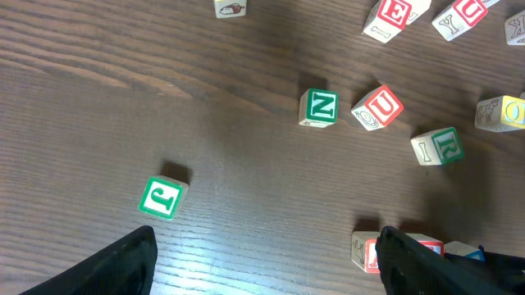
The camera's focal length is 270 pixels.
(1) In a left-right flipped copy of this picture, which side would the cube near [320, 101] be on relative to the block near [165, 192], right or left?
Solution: Left.
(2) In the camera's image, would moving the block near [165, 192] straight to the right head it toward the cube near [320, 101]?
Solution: Yes.
